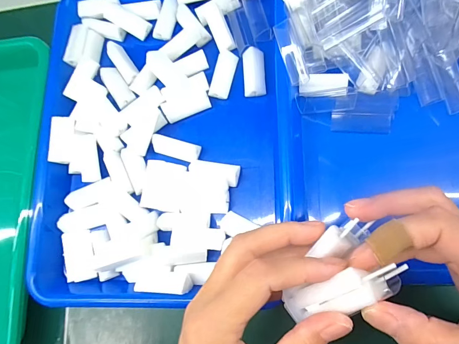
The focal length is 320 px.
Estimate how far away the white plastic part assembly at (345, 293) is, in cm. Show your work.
Edge pixels: (286, 311), (408, 266)
Physical size ~ 7.3 cm
Size in the image = sqrt((408 - 286)**2 + (311 - 266)**2) = 130 px
Depth = focal length * physical size / size in the image = 320 * 7.3 / 130 = 18.0 cm
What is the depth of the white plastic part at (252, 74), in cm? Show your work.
Edge pixels: (252, 46), (255, 96)
Physical size ~ 5.0 cm
Size in the image = sqrt((255 - 252)**2 + (96 - 46)**2) = 50 px
Depth = focal length * physical size / size in the image = 320 * 5.0 / 50 = 32.0 cm
